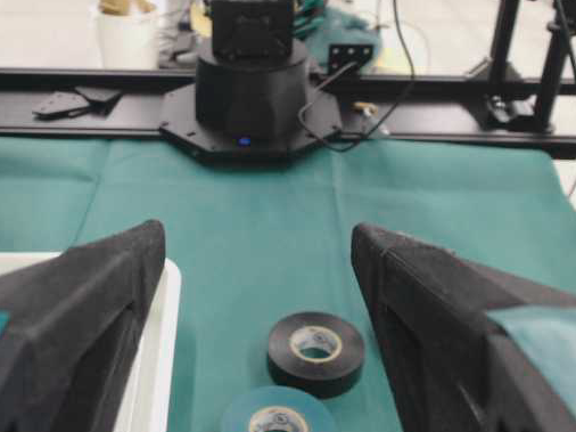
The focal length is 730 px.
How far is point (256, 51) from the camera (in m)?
0.73
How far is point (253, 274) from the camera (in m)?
0.61
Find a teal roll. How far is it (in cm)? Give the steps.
Position in the image: (277, 420)
Endpoints: (222, 419), (332, 419)
Span in pixels = 332 - 222 = 110 px
Physical span: about 7.1 cm
Depth = focal length * physical span / span in pixels = 730 * 7.1 / 110 = 47.1 cm
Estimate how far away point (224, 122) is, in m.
0.77
